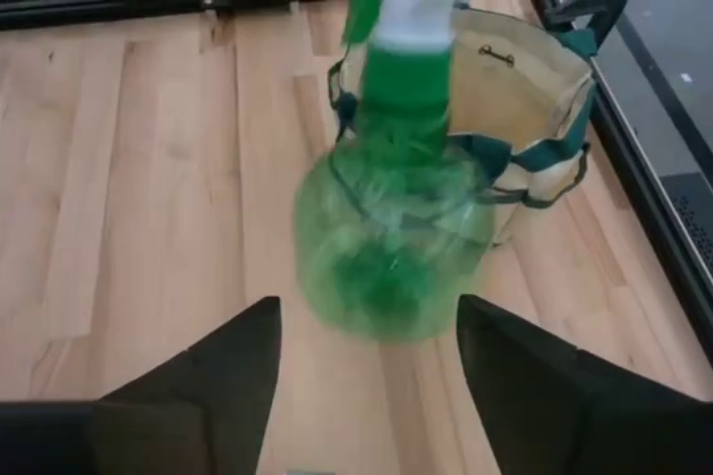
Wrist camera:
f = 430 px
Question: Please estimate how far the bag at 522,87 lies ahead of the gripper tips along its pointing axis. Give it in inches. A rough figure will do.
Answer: Approximately 11 in.

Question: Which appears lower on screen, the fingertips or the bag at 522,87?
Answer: The fingertips.

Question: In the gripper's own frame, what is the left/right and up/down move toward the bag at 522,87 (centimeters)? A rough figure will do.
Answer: 15 cm to the right, 5 cm up.

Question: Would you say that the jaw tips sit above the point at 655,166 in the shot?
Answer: No.

